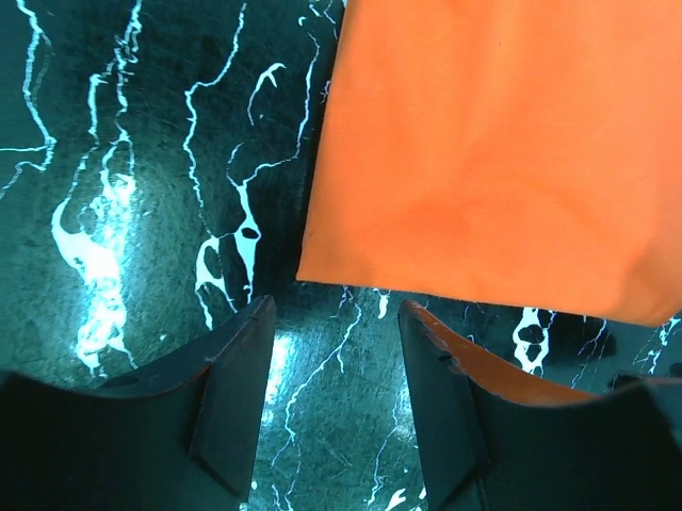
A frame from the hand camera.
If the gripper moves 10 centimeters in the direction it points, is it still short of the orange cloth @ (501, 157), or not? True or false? false
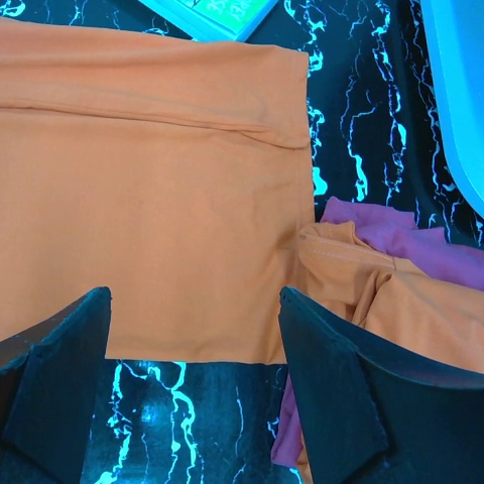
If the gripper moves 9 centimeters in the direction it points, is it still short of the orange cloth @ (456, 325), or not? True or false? false
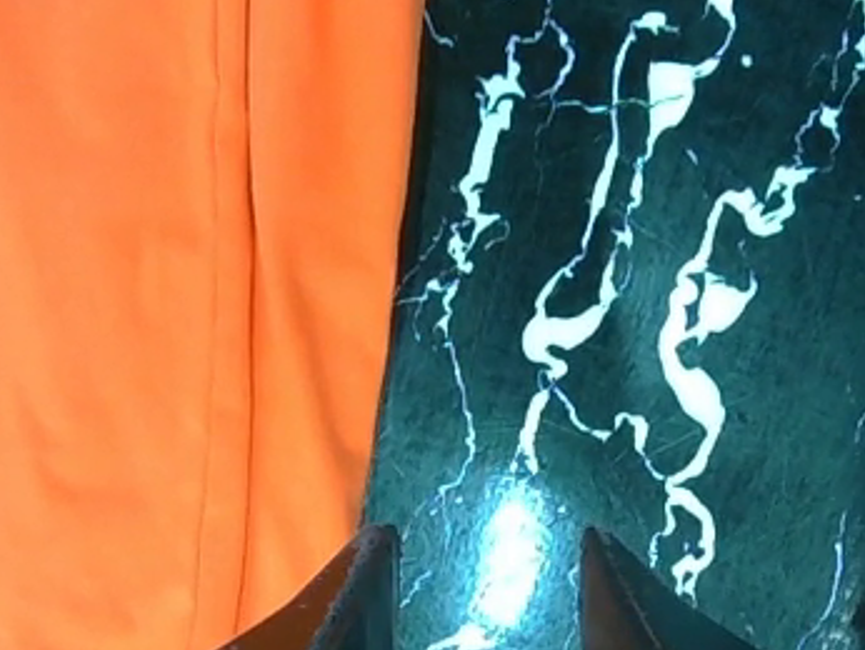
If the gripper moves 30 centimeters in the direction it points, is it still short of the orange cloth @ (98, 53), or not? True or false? false
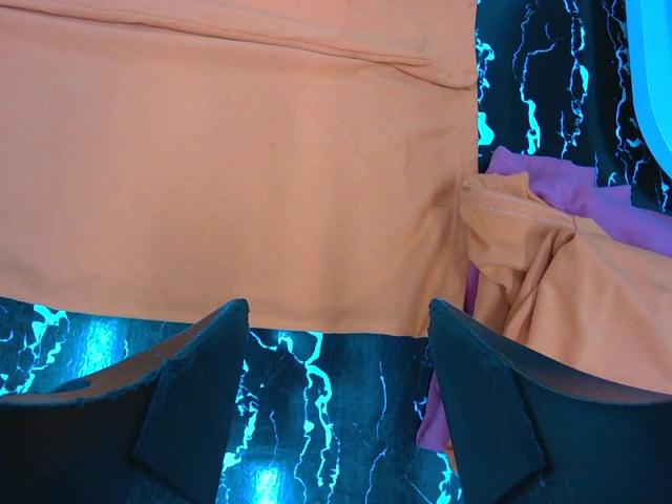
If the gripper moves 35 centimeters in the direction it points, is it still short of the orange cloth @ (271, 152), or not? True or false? false
